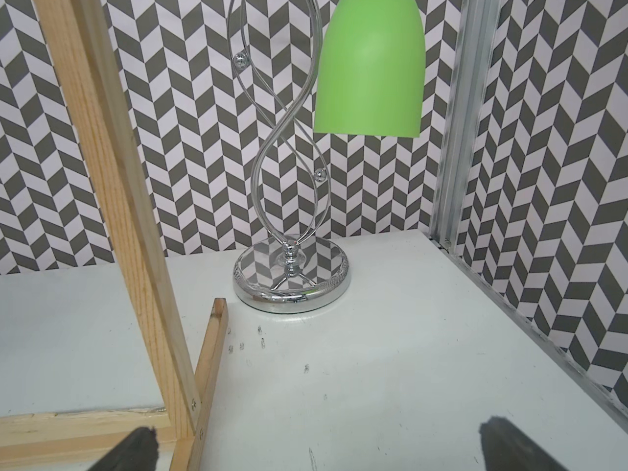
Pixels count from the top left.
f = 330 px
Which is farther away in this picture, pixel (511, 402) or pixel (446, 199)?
Pixel (446, 199), by depth.
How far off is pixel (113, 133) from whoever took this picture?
Maybe 12.4cm.
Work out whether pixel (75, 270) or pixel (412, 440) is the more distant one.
pixel (75, 270)
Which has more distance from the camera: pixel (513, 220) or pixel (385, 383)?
I'd go with pixel (513, 220).
